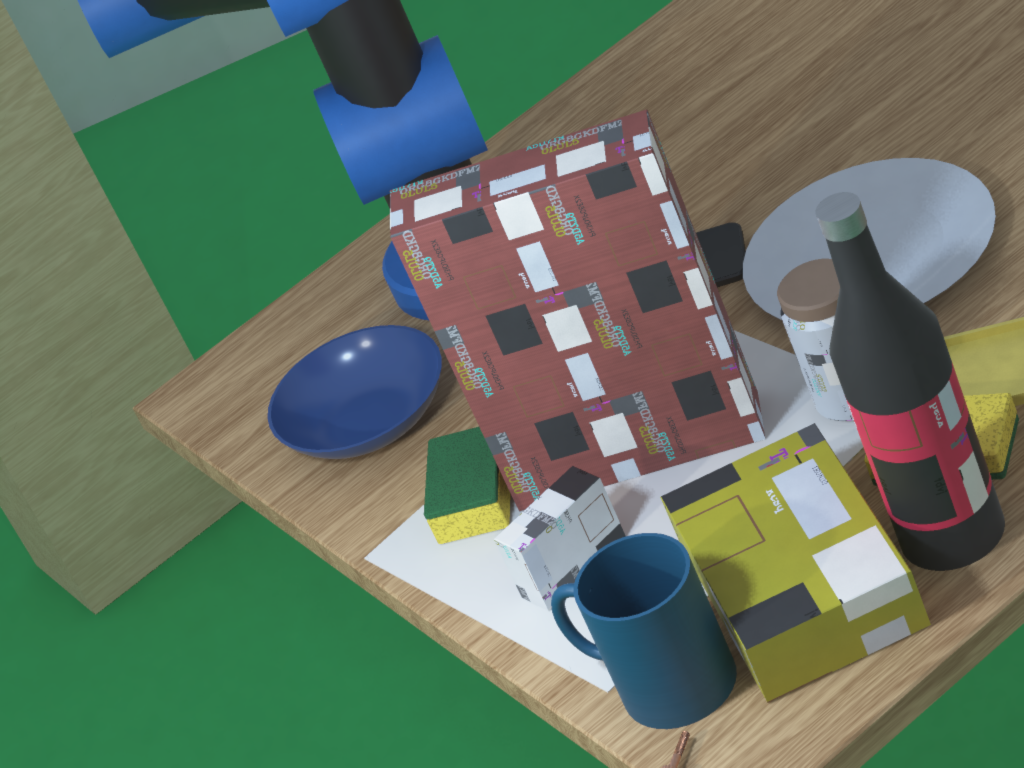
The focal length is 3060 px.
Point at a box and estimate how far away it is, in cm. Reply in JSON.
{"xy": [795, 562], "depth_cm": 211.6}
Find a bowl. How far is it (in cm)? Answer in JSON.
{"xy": [356, 392], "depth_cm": 252.8}
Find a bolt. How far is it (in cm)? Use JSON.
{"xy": [678, 750], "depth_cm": 208.4}
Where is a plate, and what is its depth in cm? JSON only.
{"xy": [905, 222], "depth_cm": 244.8}
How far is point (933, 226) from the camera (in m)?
2.431
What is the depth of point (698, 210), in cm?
256.3
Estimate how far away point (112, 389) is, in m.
3.807
